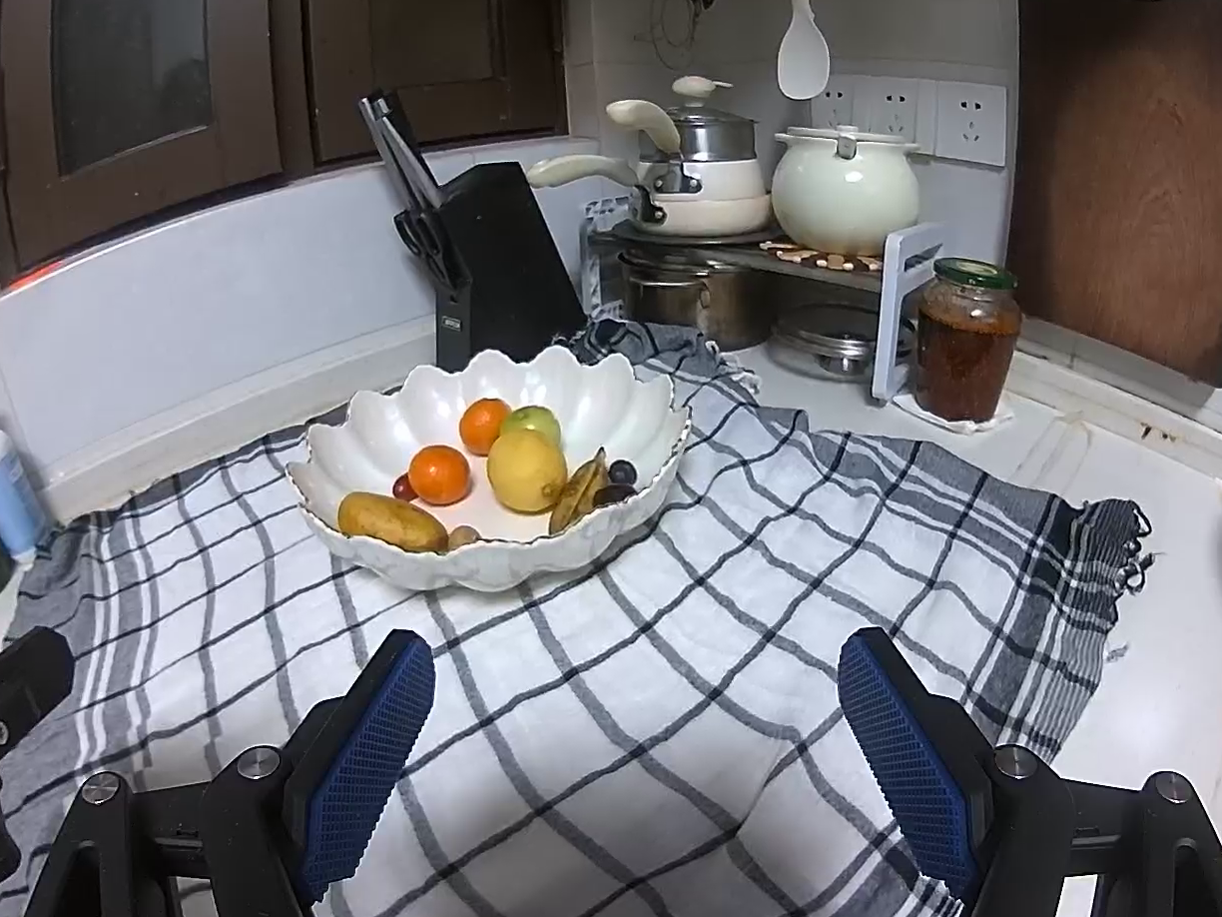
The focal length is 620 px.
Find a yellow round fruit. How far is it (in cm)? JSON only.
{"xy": [528, 471], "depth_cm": 40.1}
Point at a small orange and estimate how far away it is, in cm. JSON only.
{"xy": [439, 471], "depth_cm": 42.2}
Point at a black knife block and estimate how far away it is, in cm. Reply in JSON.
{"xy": [512, 301], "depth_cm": 63.0}
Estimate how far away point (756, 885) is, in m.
0.211
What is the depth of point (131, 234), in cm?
44.7
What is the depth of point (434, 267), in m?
0.604
